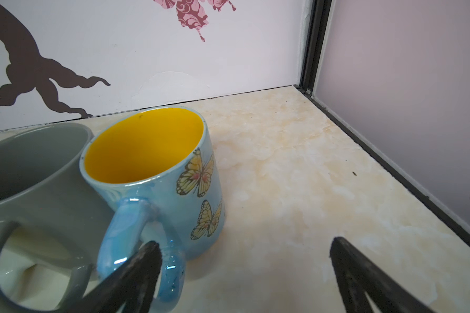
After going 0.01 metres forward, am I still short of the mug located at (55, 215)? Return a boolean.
True
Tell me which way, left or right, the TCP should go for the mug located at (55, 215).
Left.
